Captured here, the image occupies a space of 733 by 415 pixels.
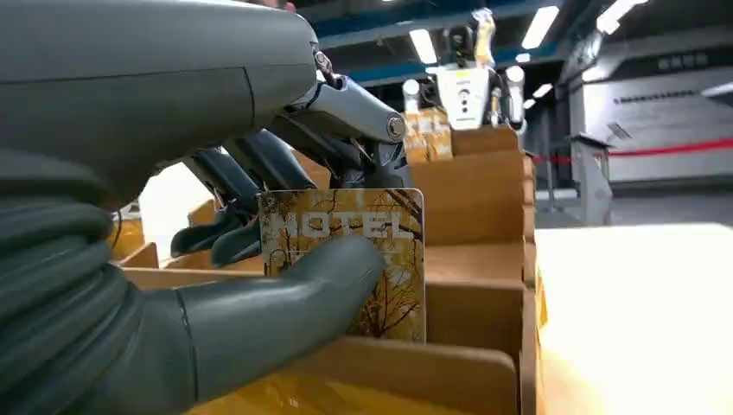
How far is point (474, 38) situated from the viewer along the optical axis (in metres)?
2.085

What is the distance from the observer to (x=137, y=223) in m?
0.622

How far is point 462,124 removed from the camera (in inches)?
78.77

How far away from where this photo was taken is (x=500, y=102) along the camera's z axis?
209.5 centimetres

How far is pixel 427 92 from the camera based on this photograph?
2.120m
